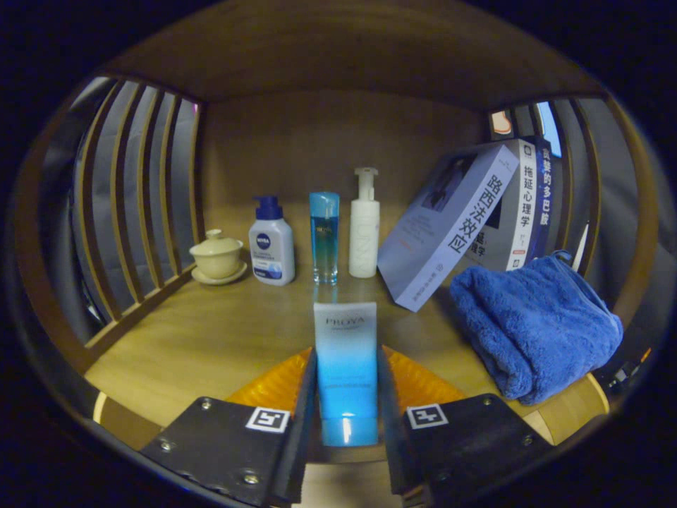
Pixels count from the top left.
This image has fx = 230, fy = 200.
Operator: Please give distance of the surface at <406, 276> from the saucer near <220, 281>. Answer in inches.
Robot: 10 inches
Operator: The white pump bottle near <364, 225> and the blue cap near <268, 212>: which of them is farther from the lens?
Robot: The white pump bottle
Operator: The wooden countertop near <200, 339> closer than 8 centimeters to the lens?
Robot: No
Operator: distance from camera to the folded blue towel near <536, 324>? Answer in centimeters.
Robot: 12 centimeters
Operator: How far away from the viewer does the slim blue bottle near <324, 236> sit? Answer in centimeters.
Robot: 31 centimeters
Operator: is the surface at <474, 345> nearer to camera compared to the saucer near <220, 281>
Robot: Yes
